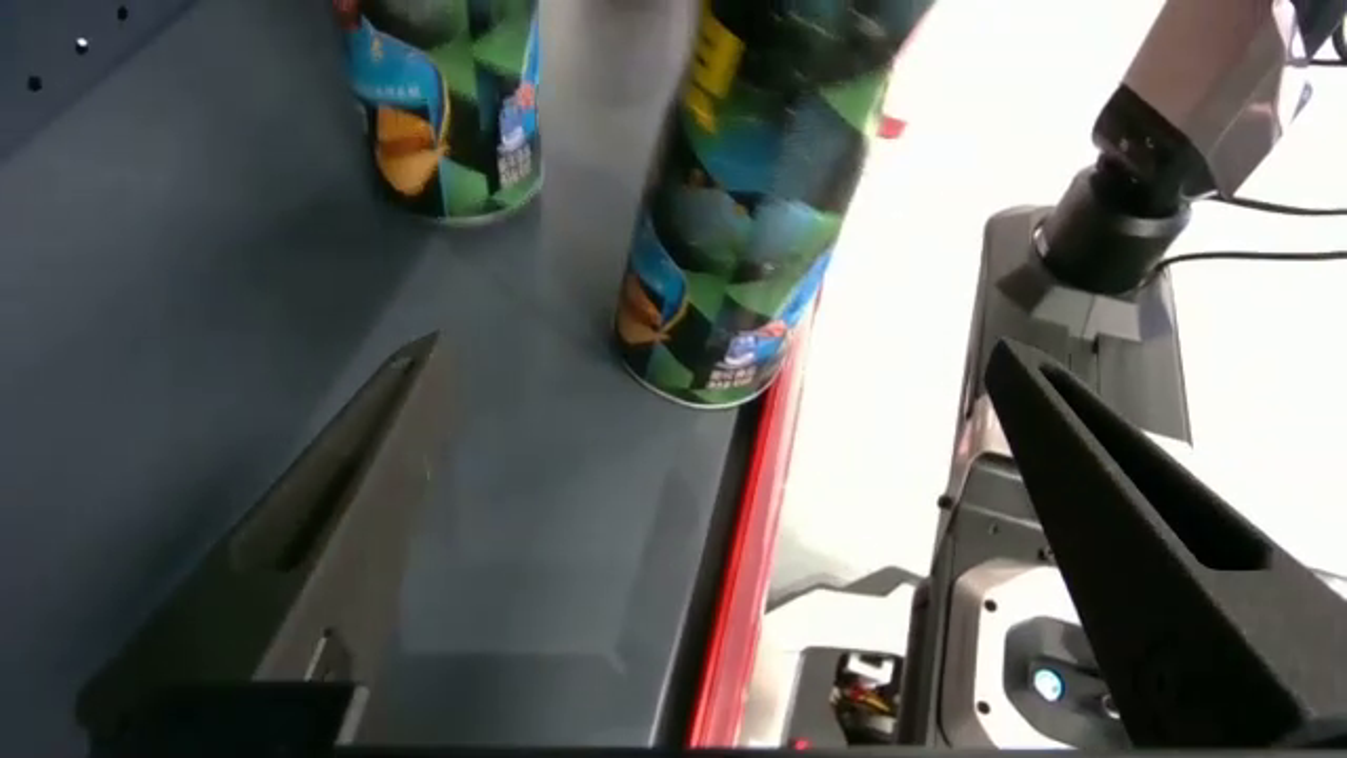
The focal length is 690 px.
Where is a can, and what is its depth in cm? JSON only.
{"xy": [443, 53], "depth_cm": 20.5}
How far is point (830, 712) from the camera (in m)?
0.96
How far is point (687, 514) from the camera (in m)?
0.22
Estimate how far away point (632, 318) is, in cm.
23.1
